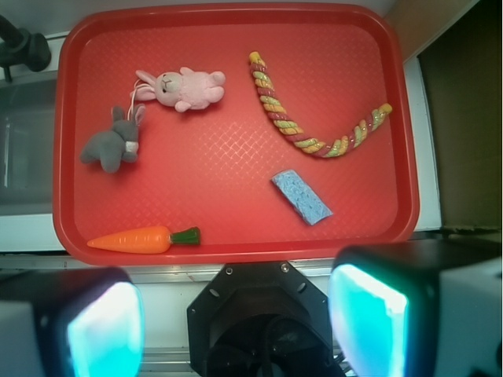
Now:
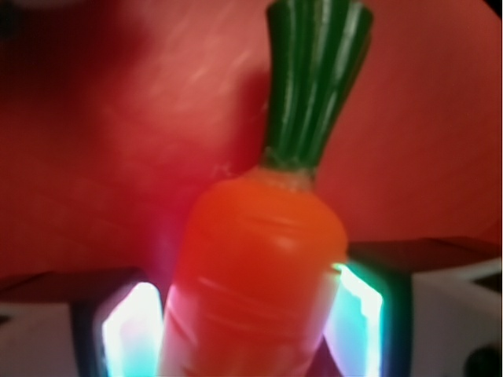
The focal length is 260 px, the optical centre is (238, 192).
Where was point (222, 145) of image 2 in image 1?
[141, 191]
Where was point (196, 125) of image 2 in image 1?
[135, 184]
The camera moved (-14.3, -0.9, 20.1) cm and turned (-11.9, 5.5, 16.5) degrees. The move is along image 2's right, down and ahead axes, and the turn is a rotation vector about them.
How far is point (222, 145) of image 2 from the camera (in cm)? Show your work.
Match in image 1: (141, 191)
Lens distortion: small
Corrected for the turn = (141, 191) rotated by (11.9, -5.5, -16.5) degrees = (106, 169)
Shift in x = 106 - 222 = -116 px
Pixels from centre = 106 - 238 = -132 px
Depth = (focal length * move right - pixels from centre * move ahead) / shift = (260 * (-14.3) - (-132) * 20.1) / (-116) = (-3718 - (-2653.2)) / (-116) = -1064.8 / (-116) = 9.2 cm
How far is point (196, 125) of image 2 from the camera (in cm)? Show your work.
Match in image 1: (135, 184)
Lens distortion: small
Corrected for the turn = (135, 184) rotated by (11.9, -5.5, -16.5) degrees = (97, 164)
Shift in x = 97 - 196 = -99 px
Pixels from centre = 97 - 238 = -141 px
Depth = (focal length * move right - pixels from centre * move ahead) / shift = (260 * (-14.3) - (-141) * 20.1) / (-99) = (-3718 - (-2834.1)) / (-99) = -883.9 / (-99) = 8.9 cm
